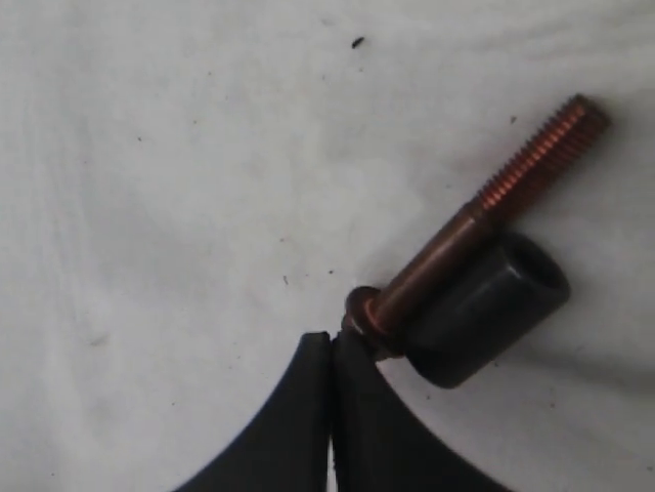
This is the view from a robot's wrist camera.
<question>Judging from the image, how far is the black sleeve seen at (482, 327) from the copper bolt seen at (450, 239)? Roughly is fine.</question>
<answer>roughly 2 centimeters</answer>
